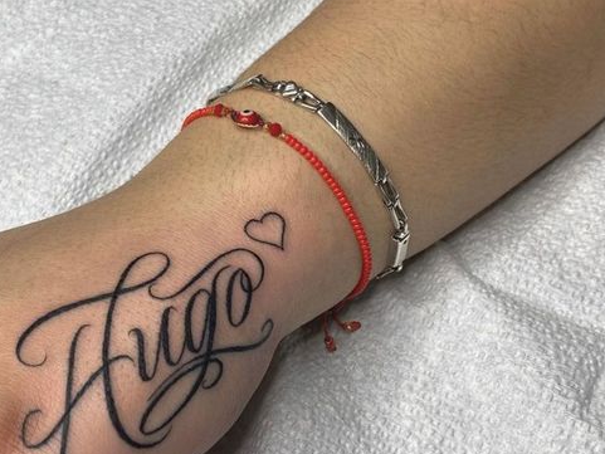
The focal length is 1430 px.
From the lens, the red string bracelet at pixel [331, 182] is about 34.0 cm away.
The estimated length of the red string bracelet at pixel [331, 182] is 6.3 cm.
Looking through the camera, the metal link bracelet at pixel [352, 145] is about 34.4 cm away.
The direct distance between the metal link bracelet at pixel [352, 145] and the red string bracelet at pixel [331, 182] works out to 1.2 cm.
